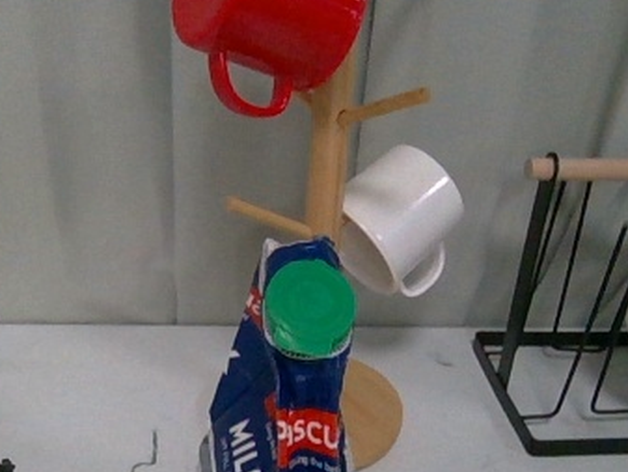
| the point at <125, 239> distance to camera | 53.7cm |
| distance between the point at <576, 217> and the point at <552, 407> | 13.5cm |
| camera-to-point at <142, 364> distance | 54.9cm |
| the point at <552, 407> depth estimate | 53.5cm |
